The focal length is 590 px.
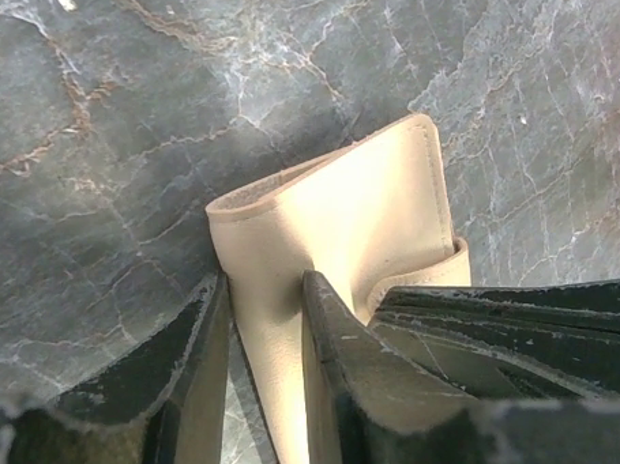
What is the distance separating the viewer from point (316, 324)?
0.108 meters

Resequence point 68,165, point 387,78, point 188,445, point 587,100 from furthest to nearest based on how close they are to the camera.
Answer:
point 587,100 > point 387,78 > point 68,165 > point 188,445

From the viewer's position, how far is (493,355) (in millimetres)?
129

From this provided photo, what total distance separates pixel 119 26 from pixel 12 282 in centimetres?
6.0

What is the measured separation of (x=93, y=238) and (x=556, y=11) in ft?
0.616

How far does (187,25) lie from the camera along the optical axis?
134mm

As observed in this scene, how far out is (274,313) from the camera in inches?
5.85

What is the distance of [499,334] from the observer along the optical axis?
0.130 m

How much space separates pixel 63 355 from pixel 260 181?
0.063m

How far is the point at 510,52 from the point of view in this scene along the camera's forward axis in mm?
209

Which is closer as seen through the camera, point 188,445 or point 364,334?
point 188,445

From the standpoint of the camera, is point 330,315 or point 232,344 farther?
point 232,344

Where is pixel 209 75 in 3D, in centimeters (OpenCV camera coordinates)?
(-2.4, -3.8, 13.9)

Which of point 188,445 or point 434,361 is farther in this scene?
point 434,361

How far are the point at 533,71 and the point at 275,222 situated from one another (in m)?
0.134

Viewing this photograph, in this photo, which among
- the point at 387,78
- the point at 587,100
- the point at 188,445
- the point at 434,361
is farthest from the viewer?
the point at 587,100

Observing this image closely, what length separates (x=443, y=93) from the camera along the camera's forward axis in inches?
7.55

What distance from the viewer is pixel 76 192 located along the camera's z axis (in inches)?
4.94

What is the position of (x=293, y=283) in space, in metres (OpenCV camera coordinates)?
(-0.004, 0.013, 0.147)

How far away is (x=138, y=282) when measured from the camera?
0.454 feet

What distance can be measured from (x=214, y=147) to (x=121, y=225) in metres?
0.030

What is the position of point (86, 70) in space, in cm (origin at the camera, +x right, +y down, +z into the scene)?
(-4.8, -3.5, 12.2)

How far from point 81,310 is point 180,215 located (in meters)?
0.032
